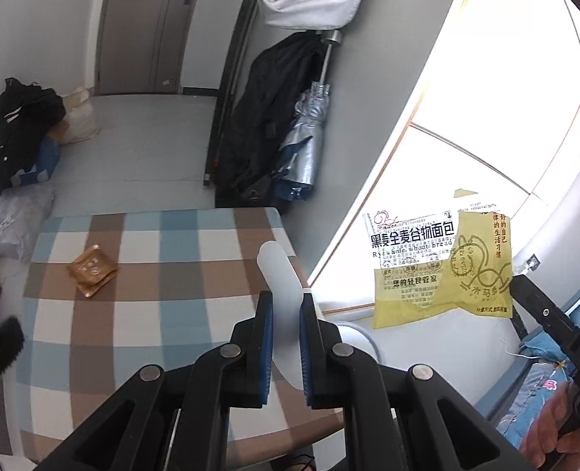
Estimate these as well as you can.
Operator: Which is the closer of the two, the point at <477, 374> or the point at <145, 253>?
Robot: point at <145, 253>
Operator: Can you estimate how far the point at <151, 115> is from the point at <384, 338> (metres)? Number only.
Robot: 1.976
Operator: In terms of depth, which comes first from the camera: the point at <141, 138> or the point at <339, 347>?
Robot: point at <339, 347>
